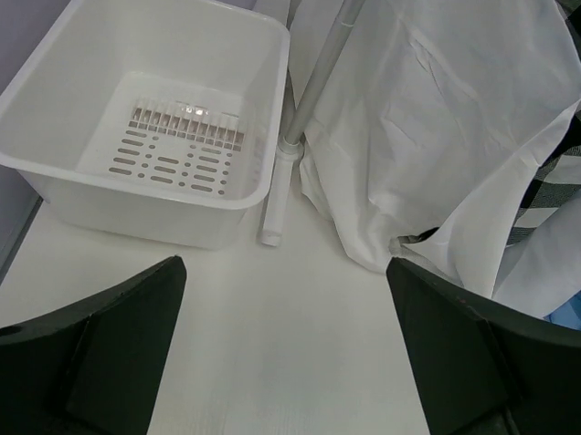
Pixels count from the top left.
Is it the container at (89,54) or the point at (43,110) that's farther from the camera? the container at (89,54)
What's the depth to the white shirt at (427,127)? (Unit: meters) 0.410 m
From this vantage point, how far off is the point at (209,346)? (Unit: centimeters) 43.9 cm
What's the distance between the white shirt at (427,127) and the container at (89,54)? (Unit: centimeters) 45.4 cm
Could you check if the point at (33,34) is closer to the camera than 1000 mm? yes
